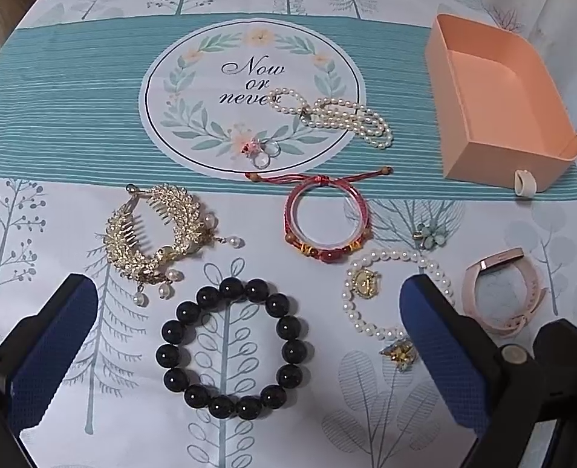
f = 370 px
1. What distance is the empty pink tray at <496, 106> from the camera at?
About 319mm.
2. Distance to the surface at <487, 208> exceeds distance to the tree-print tablecloth at <115, 462> by how much?
About 89mm.
3. Quick one: depth of the gold hair comb at <157, 236>?
About 248mm.
4. Looking at this photo, would you say the surface at <464, 201> is nearer to the camera than the surface at <466, 432>?
No.
5. Distance of the small flower charm at <432, 236> from the lens?
About 260mm.
6. Which is at less depth: the surface at <502, 43> or the surface at <98, 333>?
The surface at <98, 333>.
